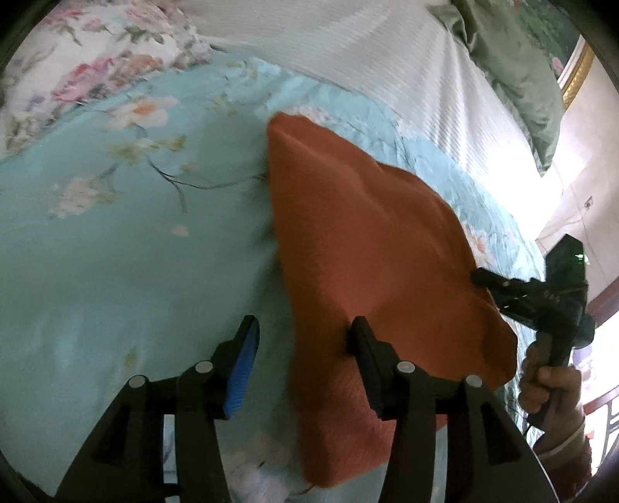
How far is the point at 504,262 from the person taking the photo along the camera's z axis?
0.369 meters

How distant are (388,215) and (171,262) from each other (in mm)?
186

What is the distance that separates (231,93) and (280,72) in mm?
153

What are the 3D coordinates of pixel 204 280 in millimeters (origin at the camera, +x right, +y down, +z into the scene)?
(-65, 13, 146)

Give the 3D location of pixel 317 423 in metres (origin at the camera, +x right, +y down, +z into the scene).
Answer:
(0.007, 0.086, 0.105)

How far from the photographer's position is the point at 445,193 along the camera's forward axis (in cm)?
39.3

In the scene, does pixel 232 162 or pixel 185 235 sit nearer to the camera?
pixel 185 235

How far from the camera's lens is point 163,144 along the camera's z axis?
0.626 feet

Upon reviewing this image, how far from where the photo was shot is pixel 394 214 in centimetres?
21.6

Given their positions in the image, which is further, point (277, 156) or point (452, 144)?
point (452, 144)

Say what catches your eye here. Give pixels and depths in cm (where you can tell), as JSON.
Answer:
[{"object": "white ribbed blanket", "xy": [366, 47]}, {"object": "green pillow", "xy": [514, 70]}, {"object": "turquoise floral bedsheet", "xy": [115, 250], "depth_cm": 12.6}, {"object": "floral pillow", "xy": [77, 57]}, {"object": "folded rust-orange knitted garment", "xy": [366, 240], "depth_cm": 17.9}]

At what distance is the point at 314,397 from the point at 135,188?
201 mm

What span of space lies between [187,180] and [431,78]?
50.9cm

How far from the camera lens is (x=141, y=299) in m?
0.121

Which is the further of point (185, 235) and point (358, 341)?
point (185, 235)

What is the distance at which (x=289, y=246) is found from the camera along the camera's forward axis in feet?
0.513

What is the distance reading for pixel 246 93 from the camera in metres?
0.282

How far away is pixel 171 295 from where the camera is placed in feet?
0.432
